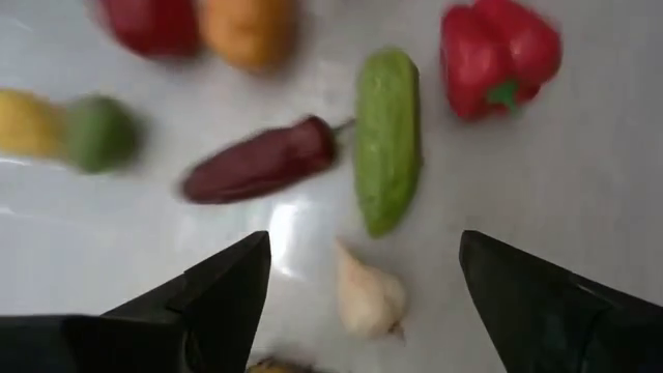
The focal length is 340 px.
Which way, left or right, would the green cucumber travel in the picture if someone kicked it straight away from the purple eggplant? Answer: right
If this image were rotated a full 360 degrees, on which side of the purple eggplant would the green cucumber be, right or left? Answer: right
